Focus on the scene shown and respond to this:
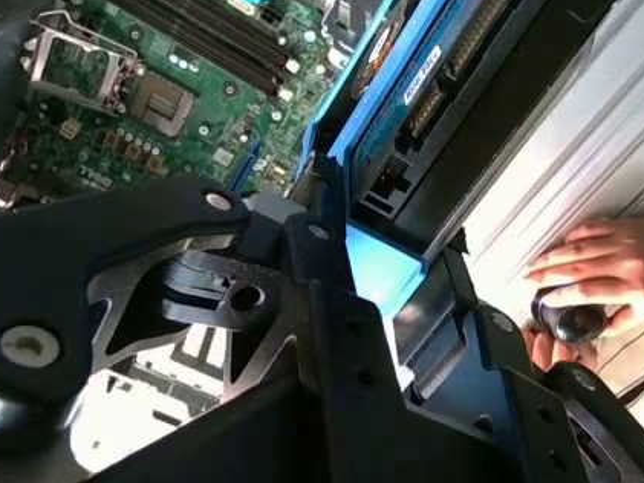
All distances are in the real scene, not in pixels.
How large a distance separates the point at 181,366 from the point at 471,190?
1.179ft

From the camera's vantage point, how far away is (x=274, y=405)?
0.08 meters

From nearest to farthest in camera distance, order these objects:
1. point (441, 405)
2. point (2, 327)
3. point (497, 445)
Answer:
point (2, 327), point (497, 445), point (441, 405)

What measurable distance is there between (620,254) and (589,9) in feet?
1.36

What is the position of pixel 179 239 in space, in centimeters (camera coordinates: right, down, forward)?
(-2.3, 0.0, 9.7)

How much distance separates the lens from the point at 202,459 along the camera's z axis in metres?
0.07

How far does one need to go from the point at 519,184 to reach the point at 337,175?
0.39m

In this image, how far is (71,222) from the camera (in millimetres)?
87

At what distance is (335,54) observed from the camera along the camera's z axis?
0.43 meters

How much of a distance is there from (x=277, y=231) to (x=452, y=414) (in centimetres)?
4.9

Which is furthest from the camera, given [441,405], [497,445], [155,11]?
[155,11]

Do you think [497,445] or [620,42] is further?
[620,42]

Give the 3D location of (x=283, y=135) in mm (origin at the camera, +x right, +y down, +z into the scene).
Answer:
(-29, -82, 471)

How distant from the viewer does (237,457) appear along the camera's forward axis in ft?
0.23

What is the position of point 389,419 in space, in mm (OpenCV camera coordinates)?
(8, 22, 75)

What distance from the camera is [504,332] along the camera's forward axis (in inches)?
4.74

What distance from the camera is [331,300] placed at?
0.303 feet

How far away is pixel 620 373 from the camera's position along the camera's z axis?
0.67 metres

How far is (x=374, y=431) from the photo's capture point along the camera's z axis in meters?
0.07

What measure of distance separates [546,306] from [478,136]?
43.7 cm

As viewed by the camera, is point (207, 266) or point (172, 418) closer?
point (207, 266)

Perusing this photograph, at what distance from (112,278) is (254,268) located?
0.097 feet

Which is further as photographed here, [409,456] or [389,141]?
[389,141]
